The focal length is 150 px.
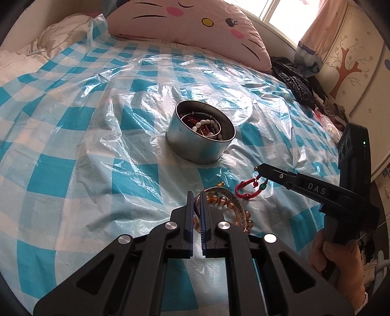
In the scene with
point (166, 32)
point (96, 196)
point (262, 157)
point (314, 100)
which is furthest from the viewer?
point (314, 100)

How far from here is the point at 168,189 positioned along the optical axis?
0.554ft

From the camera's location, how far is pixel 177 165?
194 mm

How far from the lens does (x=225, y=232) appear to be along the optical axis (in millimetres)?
69

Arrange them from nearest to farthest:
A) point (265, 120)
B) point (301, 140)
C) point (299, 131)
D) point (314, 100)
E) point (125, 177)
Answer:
point (125, 177) < point (265, 120) < point (301, 140) < point (299, 131) < point (314, 100)

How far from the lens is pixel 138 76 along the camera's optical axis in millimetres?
299

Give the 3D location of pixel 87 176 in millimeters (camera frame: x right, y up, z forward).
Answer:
(-112, -19, 129)

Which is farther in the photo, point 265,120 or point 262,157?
point 265,120

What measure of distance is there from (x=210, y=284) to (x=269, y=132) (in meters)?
0.319

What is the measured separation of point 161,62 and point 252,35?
0.702m

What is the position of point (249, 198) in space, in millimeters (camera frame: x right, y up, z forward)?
(74, -53, 184)

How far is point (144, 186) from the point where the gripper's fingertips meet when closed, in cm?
5.9

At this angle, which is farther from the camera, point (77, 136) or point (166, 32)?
point (166, 32)

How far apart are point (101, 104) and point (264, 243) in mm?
279

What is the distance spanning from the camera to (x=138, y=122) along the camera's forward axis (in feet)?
0.692

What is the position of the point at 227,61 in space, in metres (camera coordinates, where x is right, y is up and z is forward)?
(0.185, 0.524, 0.680)

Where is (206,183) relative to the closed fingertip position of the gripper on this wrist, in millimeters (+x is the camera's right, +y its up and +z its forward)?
(17, 2, 62)

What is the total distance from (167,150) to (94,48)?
57.4 cm

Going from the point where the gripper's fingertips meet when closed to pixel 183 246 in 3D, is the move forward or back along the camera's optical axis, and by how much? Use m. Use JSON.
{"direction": "back", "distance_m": 0.066}

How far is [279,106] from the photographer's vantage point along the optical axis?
48.6 centimetres

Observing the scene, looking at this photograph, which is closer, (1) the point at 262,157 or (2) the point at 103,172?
(2) the point at 103,172

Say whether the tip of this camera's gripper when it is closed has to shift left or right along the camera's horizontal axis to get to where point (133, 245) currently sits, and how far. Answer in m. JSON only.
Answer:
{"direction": "left", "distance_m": 0.030}

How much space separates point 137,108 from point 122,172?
0.127m

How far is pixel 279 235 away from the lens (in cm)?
15.3

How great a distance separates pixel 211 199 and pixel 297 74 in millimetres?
1217

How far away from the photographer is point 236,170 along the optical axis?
0.229 m

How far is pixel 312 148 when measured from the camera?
1.261 ft
